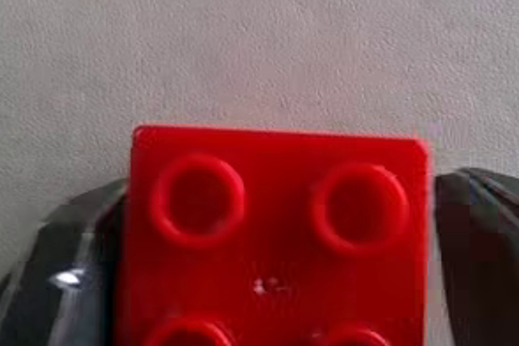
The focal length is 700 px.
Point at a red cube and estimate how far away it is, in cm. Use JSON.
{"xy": [269, 300], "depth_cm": 7.5}
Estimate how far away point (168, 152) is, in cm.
7.9
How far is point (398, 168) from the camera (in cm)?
7.8
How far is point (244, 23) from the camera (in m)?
0.113
